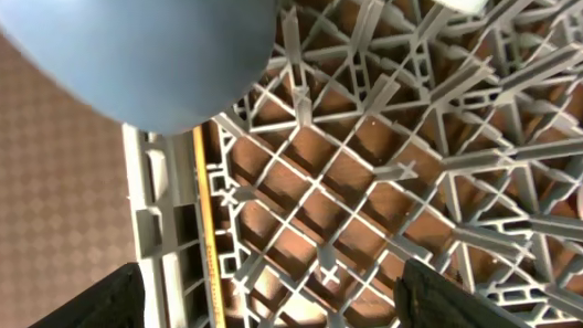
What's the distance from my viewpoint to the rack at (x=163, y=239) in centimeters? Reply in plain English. Approximately 23.1 cm.
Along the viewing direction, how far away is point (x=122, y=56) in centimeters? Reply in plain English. About 11.2 cm.
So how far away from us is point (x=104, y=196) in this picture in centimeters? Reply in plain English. Around 31.1 cm.
